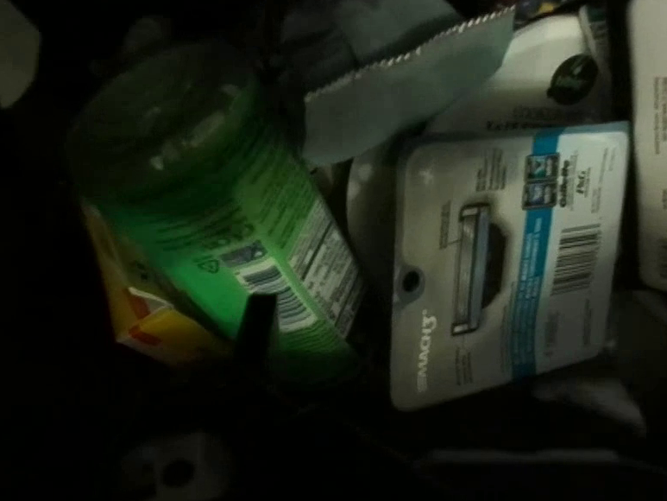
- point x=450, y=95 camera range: 22.8 centimeters
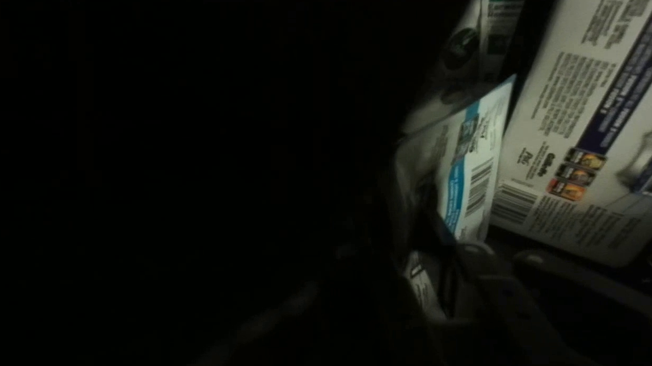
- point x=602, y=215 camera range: 19.1 centimeters
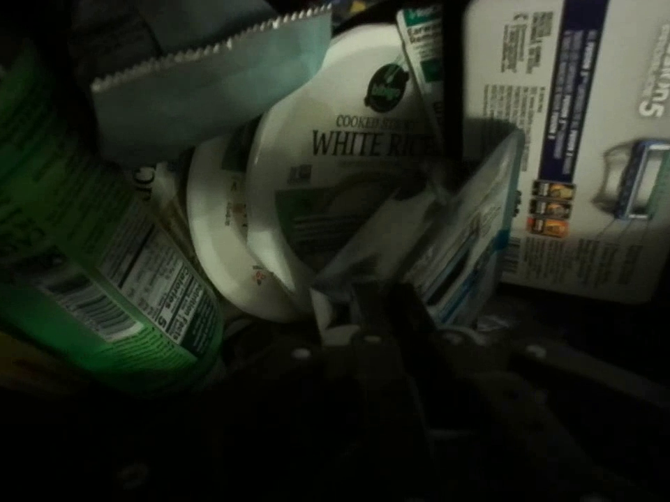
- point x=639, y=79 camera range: 18.6 centimeters
